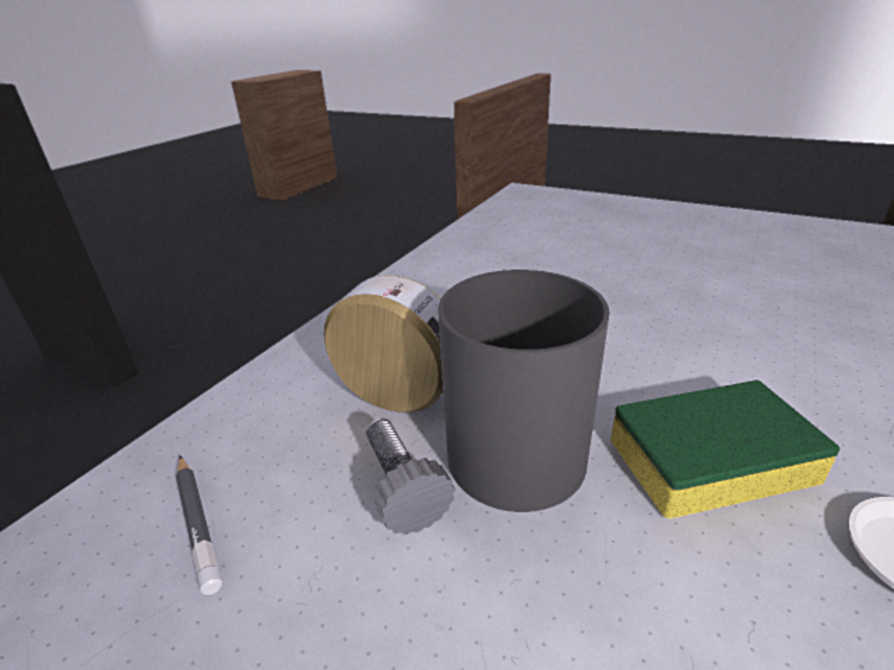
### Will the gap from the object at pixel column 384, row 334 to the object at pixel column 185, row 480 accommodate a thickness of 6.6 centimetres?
Yes.

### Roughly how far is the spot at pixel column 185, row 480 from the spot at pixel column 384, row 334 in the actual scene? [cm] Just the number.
13.5

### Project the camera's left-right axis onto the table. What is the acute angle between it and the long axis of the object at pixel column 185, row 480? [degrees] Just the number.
59

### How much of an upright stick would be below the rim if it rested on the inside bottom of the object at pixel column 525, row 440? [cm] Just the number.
9.5

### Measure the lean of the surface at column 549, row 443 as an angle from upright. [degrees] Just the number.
0

